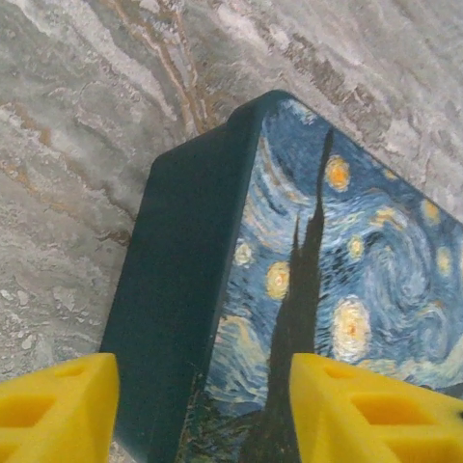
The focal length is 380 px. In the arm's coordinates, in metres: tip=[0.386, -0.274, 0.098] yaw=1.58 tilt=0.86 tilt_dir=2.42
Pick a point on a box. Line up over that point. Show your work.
Box: pixel (339, 260)
Spot straight below the gripper: (180, 366)
Gap right in the image ~ 0.060 m
Gap up in the image ~ 0.029 m
Image right, in the arm's axes = (cos(yaw), sin(yaw)) = (cos(1.58), sin(1.58)) = (-0.009, 1.000)
Image up, in the arm's axes = (-sin(yaw), cos(yaw)) = (-1.000, -0.009)
Move = gap right * image right + gap up * image up = 0.060 * (-0.009, 1.000) + 0.029 * (-1.000, -0.009) = (-0.030, 0.060) m
New position = tip + move = (0.386, -0.274) + (-0.030, 0.060) = (0.356, -0.214) m
Length of the move = sqrt((-0.030)**2 + 0.060**2) = 0.067 m
Lined up already (within 0.02 m)? 0.067 >= 0.02, so no
